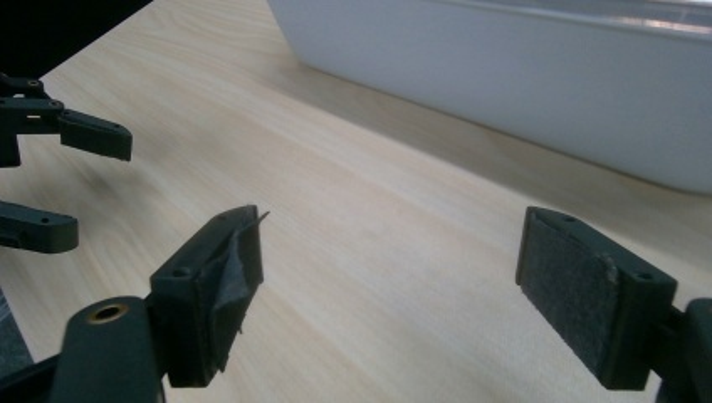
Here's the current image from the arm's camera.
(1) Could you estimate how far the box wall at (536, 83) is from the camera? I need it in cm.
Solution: ~16 centimetres
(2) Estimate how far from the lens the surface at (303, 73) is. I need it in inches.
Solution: ~11 inches
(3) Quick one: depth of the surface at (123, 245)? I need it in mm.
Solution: ~237 millimetres
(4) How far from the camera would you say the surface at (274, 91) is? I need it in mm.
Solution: ~285 millimetres
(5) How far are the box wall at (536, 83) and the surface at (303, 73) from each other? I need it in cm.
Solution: ~18 centimetres
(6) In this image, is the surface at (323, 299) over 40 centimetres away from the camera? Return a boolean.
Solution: False
